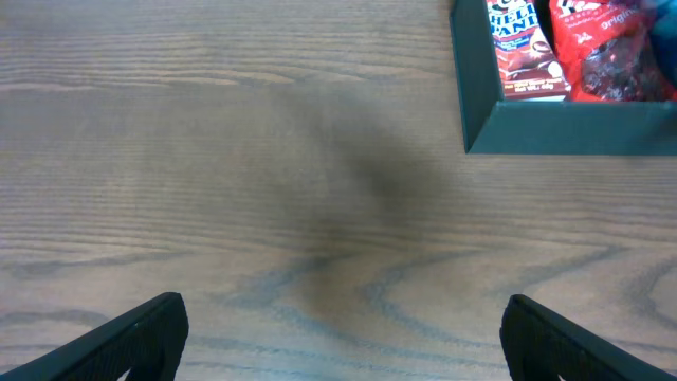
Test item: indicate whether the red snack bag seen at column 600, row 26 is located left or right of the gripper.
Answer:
I'd say right.
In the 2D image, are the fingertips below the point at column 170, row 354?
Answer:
No.
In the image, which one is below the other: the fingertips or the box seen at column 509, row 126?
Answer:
In the image, the fingertips are below the box seen at column 509, row 126.
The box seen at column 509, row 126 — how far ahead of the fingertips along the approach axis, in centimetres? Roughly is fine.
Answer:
I'd say 20 cm.
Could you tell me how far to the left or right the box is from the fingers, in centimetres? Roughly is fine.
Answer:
Estimate: 13 cm to the right.
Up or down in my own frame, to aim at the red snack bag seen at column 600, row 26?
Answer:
Move up in the image.
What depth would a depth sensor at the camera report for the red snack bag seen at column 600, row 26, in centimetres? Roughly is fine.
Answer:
32 cm from the camera.
